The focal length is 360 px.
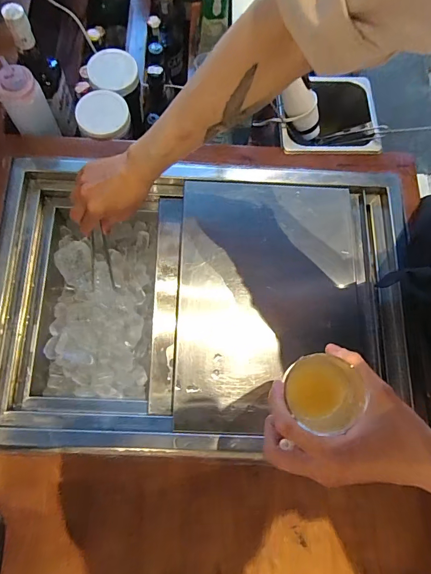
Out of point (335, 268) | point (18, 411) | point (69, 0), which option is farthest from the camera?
point (69, 0)

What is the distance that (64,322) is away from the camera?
610mm

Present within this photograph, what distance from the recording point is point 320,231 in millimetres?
593

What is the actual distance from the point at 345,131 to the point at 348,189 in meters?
0.131

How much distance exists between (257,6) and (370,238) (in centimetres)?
40.4

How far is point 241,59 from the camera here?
1.141 feet

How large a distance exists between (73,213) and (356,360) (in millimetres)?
419

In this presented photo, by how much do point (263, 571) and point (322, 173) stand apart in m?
0.580

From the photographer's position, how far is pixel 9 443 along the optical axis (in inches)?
18.22

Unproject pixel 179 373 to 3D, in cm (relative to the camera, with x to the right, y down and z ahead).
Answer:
(-5.1, 12.2, 51.1)

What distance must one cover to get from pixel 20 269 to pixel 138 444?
1.049ft

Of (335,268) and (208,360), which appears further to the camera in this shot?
(335,268)

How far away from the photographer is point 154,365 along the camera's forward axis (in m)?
0.535

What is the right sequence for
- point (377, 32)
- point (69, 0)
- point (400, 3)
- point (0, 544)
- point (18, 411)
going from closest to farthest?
1. point (400, 3)
2. point (377, 32)
3. point (0, 544)
4. point (18, 411)
5. point (69, 0)

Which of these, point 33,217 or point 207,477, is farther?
point 33,217

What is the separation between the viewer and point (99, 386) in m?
0.581

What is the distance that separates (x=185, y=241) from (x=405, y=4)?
0.382 meters

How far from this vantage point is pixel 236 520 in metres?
0.479

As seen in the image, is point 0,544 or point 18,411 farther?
point 18,411

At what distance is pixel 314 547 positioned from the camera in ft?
1.531

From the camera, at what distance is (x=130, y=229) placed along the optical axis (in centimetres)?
65.8

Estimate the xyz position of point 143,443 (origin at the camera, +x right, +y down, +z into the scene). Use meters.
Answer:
(-0.098, 0.213, 0.487)

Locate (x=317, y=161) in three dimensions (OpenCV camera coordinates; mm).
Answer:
(173, -213, 639)
